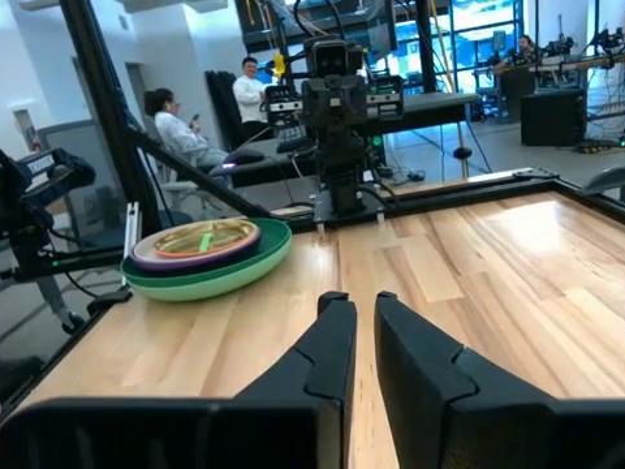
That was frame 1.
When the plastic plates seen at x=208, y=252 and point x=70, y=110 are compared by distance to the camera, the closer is the plastic plates seen at x=208, y=252.
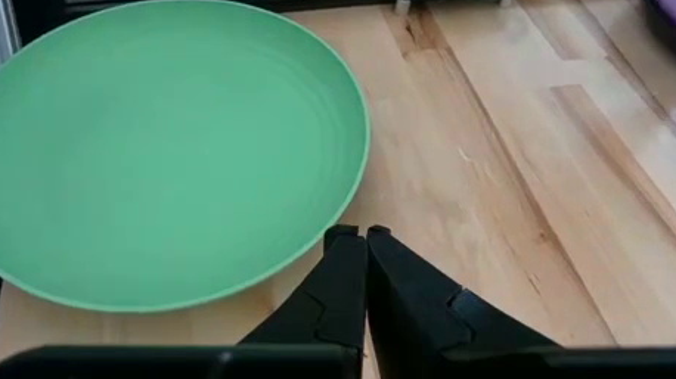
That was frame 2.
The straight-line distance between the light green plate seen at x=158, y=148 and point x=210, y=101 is 0.05m.
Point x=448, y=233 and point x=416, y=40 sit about 0.20m from each other.
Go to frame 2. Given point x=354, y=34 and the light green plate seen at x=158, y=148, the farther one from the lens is point x=354, y=34.
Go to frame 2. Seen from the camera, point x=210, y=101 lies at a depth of 0.35m.
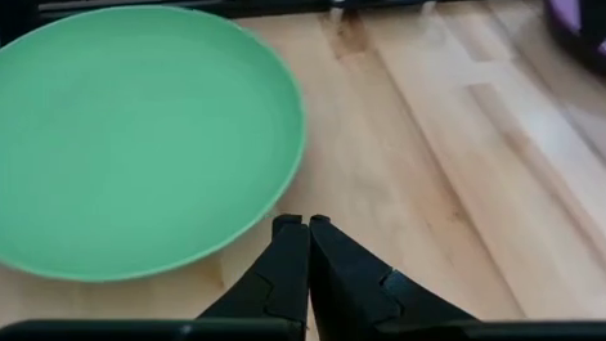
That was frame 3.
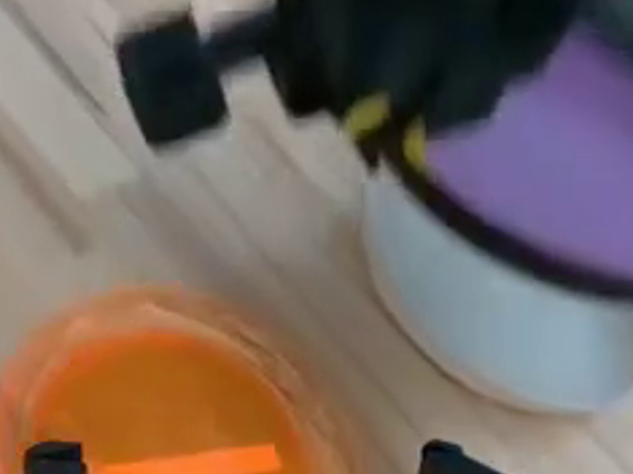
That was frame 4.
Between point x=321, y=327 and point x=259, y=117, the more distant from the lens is point x=259, y=117.
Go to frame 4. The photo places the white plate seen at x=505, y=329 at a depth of 0.51m.
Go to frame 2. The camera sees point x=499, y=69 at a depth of 0.41m.
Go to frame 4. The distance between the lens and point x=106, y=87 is 0.49m.
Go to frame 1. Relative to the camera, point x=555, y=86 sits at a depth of 4.57m.
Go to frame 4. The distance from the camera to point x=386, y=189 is 0.54m.
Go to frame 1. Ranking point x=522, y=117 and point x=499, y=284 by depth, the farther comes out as point x=522, y=117.
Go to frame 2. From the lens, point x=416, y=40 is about 0.43m away.
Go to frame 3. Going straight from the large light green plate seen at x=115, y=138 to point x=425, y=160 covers 0.25m.
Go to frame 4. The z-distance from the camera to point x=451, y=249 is 0.53m.
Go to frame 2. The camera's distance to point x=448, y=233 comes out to 0.32m.
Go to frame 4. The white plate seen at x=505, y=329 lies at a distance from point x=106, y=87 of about 0.26m.
